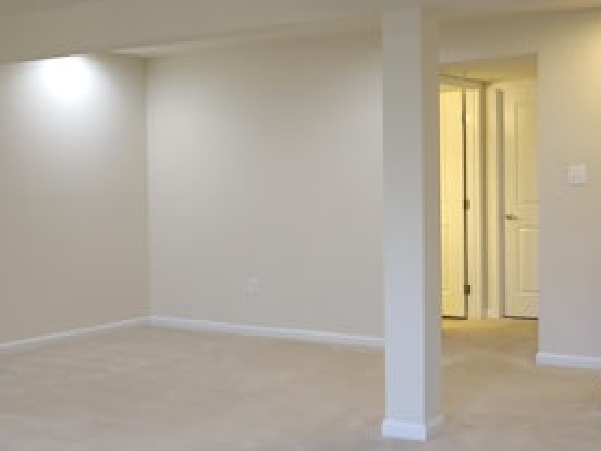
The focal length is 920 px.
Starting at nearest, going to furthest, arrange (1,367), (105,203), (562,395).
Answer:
(562,395)
(1,367)
(105,203)

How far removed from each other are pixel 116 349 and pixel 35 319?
677 millimetres

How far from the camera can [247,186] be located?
733 centimetres

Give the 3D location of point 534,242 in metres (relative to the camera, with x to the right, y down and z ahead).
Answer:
(1.96, 0.14, 7.76)

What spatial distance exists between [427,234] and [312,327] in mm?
2896

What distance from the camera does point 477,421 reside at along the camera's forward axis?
15.2ft

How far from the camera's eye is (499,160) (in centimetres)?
782

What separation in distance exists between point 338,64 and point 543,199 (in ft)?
6.07

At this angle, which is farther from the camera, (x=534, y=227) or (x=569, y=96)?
(x=534, y=227)

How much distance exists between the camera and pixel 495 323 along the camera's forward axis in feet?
24.9

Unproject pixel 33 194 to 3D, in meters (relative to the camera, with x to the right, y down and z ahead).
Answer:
(-1.99, -0.23, 6.87)

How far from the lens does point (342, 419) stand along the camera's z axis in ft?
15.5

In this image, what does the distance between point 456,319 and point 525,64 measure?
237cm

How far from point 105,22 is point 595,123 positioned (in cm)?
306

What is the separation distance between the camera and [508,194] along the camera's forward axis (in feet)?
25.7

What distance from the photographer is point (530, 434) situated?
4.42m

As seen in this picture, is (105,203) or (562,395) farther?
(105,203)

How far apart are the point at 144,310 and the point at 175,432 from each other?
339 cm

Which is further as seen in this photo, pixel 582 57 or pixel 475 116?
pixel 475 116

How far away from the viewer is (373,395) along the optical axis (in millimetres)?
5237

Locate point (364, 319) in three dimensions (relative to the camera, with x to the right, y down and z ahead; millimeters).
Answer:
(470, 685, 6784)

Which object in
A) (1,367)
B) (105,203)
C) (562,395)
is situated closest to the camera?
(562,395)

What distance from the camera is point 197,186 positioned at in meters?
7.59
